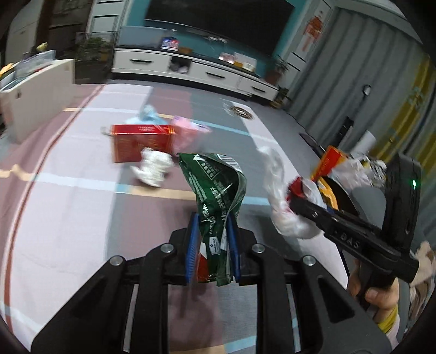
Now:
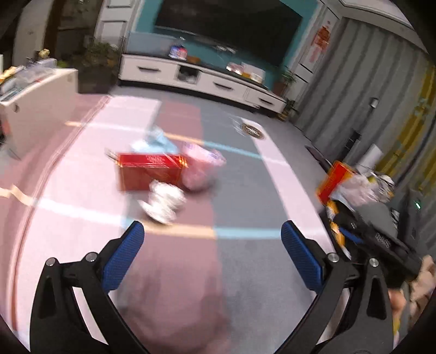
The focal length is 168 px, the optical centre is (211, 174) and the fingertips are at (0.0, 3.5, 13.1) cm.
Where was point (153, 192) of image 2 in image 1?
[144, 159]
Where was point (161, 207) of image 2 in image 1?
[151, 172]
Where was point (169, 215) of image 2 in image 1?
[159, 178]
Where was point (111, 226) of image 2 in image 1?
[106, 192]
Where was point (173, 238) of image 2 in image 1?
[162, 199]
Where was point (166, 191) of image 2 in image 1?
[156, 156]
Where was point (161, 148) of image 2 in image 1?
[152, 122]
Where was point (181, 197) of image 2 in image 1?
[169, 161]
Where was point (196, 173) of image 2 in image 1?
[184, 141]
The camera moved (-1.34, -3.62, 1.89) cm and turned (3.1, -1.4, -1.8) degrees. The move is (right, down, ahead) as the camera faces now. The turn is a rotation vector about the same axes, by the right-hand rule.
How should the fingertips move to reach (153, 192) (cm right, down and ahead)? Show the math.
Match in image 1: (144, 159)
Lens distortion: too large to triangulate
Depth ≈ 20.1 cm
Right of the camera ≈ -7.3 cm
Down from the camera ≈ 2.3 cm
Offset = (right, down, depth) − fingertips = (-7.3, 2.3, 20.1) − (0.0, 3.5, 13.1) = (-7.3, -1.2, 7.0) cm
Between the fingers? no
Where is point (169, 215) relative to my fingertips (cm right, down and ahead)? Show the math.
Match in image 1: (159, 178)
Lens distortion: small
Corrected for the turn = (159, 178) rotated by (-3.1, 1.4, 1.8) degrees = (163, 185)
Disparity in y = 185 − 215 = -30 px
Pixels from centre = 185 − 174 = 11 px
Depth = (focal length × move down − pixels from centre × move ahead) ÷ disparity = (168 × (-3.62) − 11 × 1.89) ÷ (-30) = (-608.16 − 20.79) ÷ (-30) = -628.95 ÷ (-30) = 21.0 cm
Right of the camera ≈ -5.5 cm
Down from the camera ≈ 5.3 cm
Offset = (right, down, depth) − fingertips = (-5.5, 5.3, 21.0) − (0.0, 3.5, 13.1) = (-5.5, 1.8, 7.9) cm
Between the fingers? no
